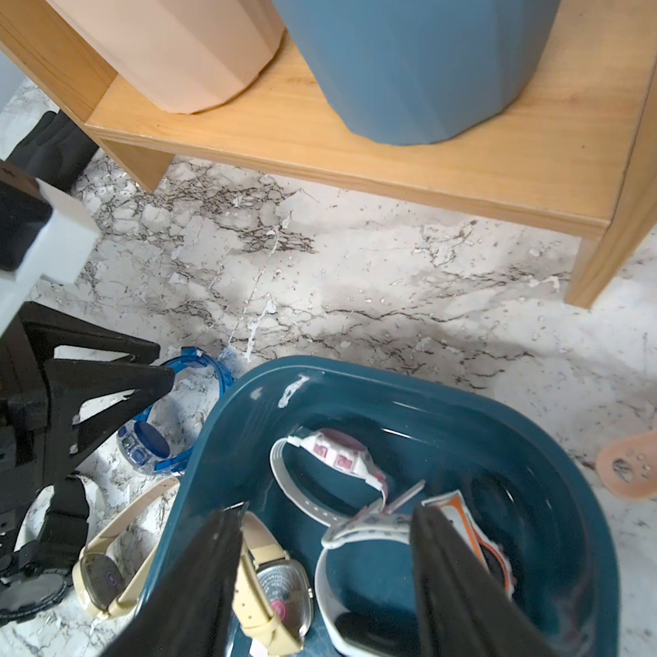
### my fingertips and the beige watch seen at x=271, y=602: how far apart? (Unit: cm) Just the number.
13

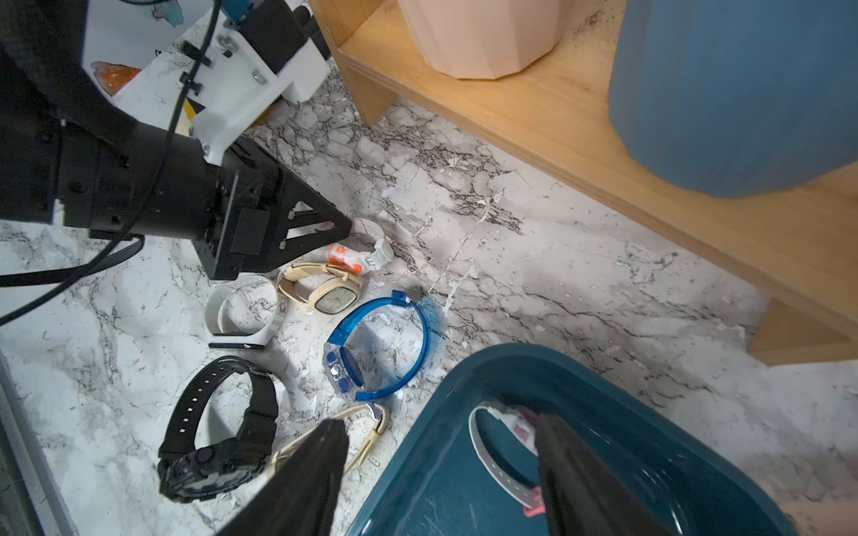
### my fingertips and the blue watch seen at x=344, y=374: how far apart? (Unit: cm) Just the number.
12

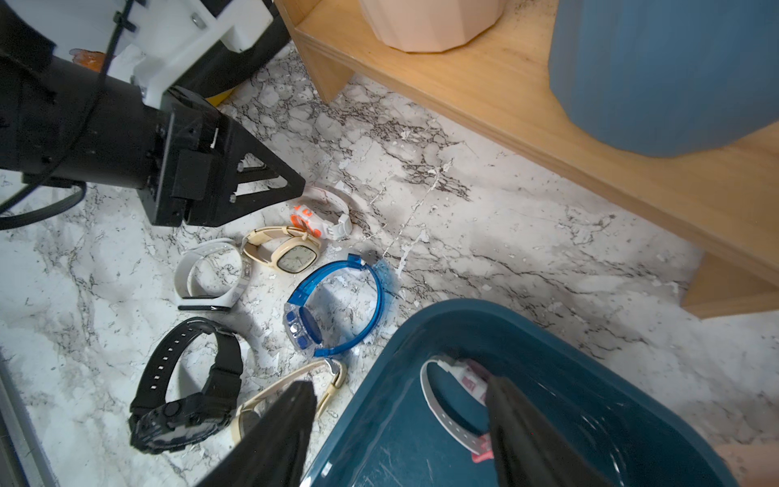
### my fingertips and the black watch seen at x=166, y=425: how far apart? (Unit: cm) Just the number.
17

